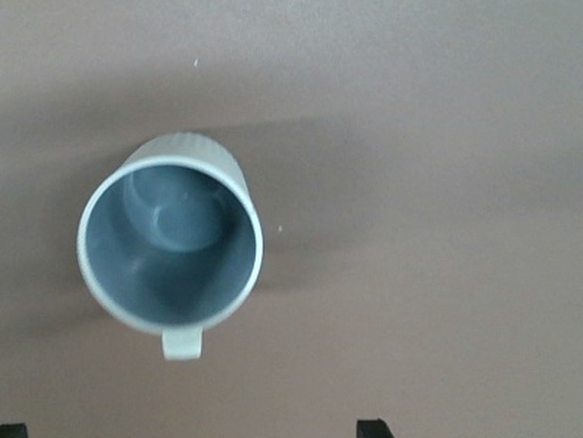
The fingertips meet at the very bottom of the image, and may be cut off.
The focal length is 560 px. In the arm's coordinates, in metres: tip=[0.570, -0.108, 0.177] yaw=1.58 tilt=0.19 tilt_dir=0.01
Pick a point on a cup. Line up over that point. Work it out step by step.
Cup: pixel (168, 229)
Going straight down, the gripper lands at: (210, 231)
Error right in the picture ≈ -0.025 m
Error up in the picture ≈ 0.002 m
Picture right, in the arm's axes = (cos(yaw), sin(yaw)) = (cos(1.58), sin(1.58)) = (-0.009, 1.000)
Picture up, in the arm's axes = (-sin(yaw), cos(yaw)) = (-1.000, -0.009)
Move = error right * picture right + error up * picture up = -0.025 * (-0.009, 1.000) + 0.002 * (-1.000, -0.009) = (-0.002, -0.025) m
New position = tip + move = (0.570, -0.108) + (-0.002, -0.025) = (0.568, -0.133) m
Distance to move = sqrt((-0.002)^2 + (-0.025)^2) = 0.025 m
Lined up already (within 0.02 m)? 0.025 >= 0.02, so no
